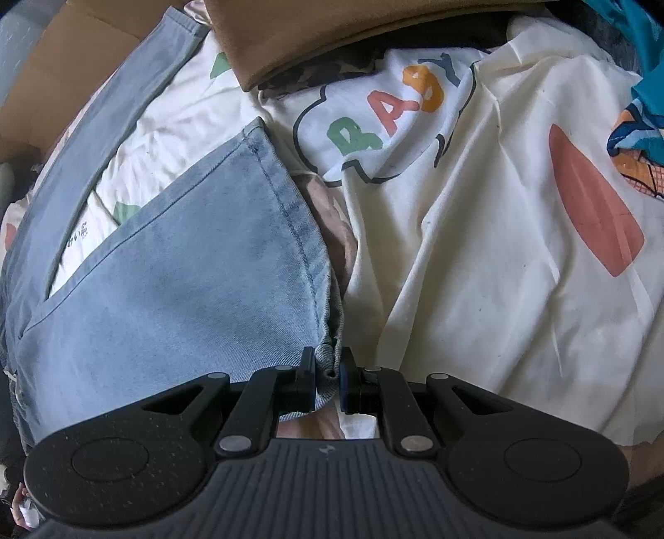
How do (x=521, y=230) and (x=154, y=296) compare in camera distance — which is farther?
(x=154, y=296)

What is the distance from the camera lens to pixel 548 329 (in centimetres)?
14.5

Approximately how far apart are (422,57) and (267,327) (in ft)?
0.72

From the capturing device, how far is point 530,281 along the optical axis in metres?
0.15

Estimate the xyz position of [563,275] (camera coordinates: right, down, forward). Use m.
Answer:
(0.137, -0.004, 0.141)

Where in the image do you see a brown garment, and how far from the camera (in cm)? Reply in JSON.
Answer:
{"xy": [332, 29], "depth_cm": 15.6}

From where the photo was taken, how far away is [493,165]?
157 millimetres

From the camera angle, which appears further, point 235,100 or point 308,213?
point 235,100

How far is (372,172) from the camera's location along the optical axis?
0.18m

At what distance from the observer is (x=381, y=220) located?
0.599ft

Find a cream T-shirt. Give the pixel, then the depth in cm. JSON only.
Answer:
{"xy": [477, 248], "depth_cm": 16.5}

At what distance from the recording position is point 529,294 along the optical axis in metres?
0.15

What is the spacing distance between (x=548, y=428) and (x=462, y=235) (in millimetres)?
132

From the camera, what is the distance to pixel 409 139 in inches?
6.83

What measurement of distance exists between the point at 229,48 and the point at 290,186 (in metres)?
0.13

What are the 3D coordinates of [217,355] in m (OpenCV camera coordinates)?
(-0.071, 0.047, 0.187)

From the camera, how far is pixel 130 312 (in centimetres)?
22.3

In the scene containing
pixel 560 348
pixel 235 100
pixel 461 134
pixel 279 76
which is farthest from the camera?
pixel 235 100

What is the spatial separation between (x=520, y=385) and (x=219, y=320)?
0.629 ft
